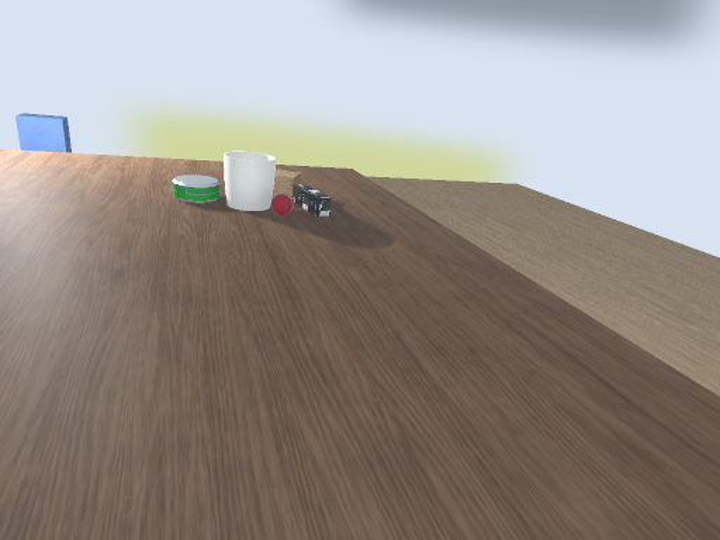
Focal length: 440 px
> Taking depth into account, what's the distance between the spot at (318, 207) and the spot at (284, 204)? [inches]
2.7 in
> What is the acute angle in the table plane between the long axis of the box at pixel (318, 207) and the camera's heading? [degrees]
35 degrees
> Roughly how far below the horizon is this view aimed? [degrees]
23 degrees
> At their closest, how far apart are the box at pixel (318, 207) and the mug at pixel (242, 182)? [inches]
2.1 in
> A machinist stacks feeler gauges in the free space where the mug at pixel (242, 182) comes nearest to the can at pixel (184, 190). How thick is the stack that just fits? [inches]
0.7 in
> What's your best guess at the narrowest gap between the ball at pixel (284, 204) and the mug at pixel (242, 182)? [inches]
0.7 in
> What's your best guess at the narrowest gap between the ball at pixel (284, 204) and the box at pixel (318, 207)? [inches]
1.6 in
